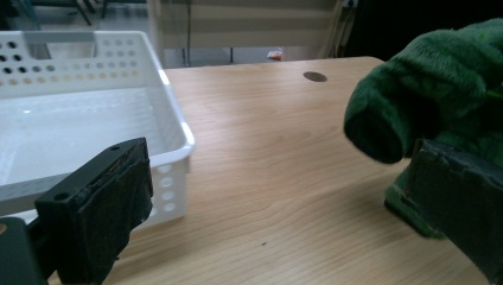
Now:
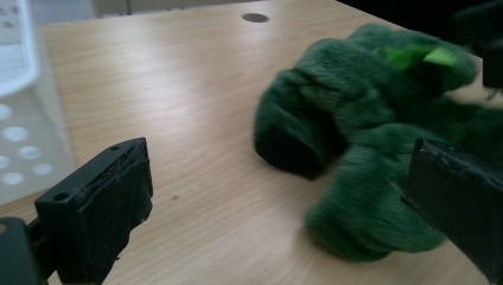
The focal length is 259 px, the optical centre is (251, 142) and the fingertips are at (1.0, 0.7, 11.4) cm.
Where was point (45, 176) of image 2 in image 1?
[169, 212]
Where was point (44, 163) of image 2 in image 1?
[172, 202]
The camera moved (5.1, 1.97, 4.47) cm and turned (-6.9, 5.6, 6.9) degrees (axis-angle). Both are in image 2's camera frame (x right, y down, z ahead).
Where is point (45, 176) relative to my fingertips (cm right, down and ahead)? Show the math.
In image 1: (169, 212)
Lens distortion: small
Without the rotation = (169, 212) rotated by (6.9, -5.6, -6.9) degrees = (150, 192)
Disparity in x = 150 - 45 = 105 px
Pixels from centre = 150 - 251 = -101 px
Depth = (focal length × move right - pixels from centre × move ahead) / disparity = (259 × 5.1 - (-101) × 4.47) / 105 = (1320.9 - (-451.47)) / 105 = 1772.37 / 105 = 16.9 cm
Right of the camera ≈ -13.6 cm
Down from the camera ≈ 2.2 cm
Offset = (right, down, depth) - fingertips = (-13.6, 2.2, 16.9) - (1.0, 0.7, 11.4) = (-14.6, 1.5, 5.5) cm
Between the fingers? no
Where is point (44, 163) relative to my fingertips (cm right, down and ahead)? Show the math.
In image 1: (172, 202)
Lens distortion: small
Without the rotation = (172, 202) rotated by (6.9, -5.6, -6.9) degrees = (152, 182)
Disparity in x = 152 - 44 = 108 px
Pixels from centre = 152 - 251 = -99 px
Depth = (focal length × move right - pixels from centre × move ahead) / disparity = (259 × 5.1 - (-99) × 4.47) / 108 = (1320.9 - (-442.53)) / 108 = 1763.43 / 108 = 16.3 cm
Right of the camera ≈ -13.2 cm
Down from the camera ≈ 1.3 cm
Offset = (right, down, depth) - fingertips = (-13.2, 1.3, 16.3) - (1.0, 0.7, 11.4) = (-14.2, 0.6, 4.9) cm
Between the fingers? no
